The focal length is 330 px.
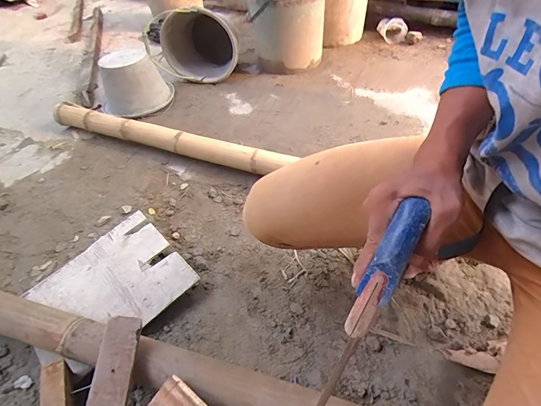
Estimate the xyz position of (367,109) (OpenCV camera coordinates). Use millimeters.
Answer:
(313, -300, 1058)

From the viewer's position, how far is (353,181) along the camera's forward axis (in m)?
0.472

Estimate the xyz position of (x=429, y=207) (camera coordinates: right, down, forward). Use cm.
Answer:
(14.7, 0.4, 30.5)

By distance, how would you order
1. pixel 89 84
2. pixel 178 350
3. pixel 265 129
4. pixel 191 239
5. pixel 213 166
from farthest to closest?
pixel 89 84 → pixel 265 129 → pixel 213 166 → pixel 191 239 → pixel 178 350

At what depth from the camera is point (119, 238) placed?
740 mm

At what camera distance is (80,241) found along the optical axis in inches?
30.58

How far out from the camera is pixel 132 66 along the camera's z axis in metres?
1.070

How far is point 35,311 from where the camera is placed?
1.898 feet

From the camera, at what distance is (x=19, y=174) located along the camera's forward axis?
0.987 meters

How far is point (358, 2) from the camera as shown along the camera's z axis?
131.3 cm

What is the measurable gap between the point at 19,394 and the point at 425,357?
0.707m

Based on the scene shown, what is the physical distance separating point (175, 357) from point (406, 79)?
112.1cm

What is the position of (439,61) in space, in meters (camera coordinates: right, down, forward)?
(0.631, -0.525, 1.223)

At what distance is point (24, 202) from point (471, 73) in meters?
1.067

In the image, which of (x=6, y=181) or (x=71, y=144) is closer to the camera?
(x=6, y=181)

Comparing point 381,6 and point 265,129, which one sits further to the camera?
point 381,6

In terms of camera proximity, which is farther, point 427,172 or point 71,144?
point 71,144

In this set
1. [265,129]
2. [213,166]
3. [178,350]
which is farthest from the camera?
[265,129]

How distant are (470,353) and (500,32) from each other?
50.4 centimetres

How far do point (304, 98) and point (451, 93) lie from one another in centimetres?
81.1

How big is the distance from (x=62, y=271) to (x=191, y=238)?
0.276 meters

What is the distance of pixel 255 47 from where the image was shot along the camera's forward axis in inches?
55.91

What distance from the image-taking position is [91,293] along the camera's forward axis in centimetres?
67.2
